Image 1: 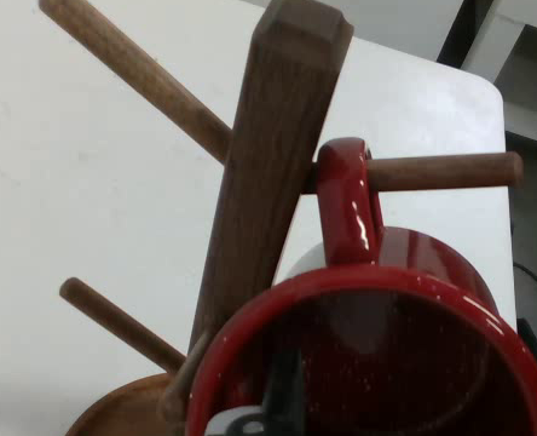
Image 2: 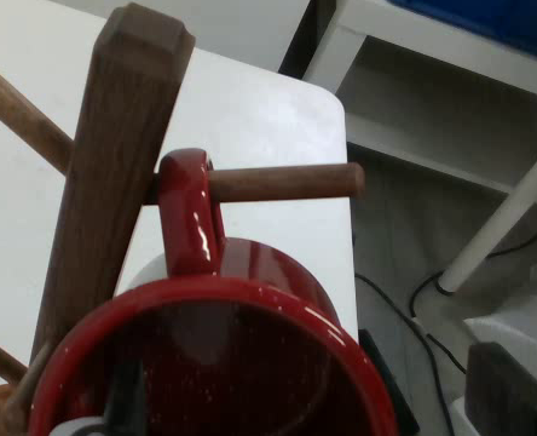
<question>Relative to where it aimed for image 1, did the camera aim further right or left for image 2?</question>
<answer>right</answer>
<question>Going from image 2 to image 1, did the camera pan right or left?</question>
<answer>left</answer>
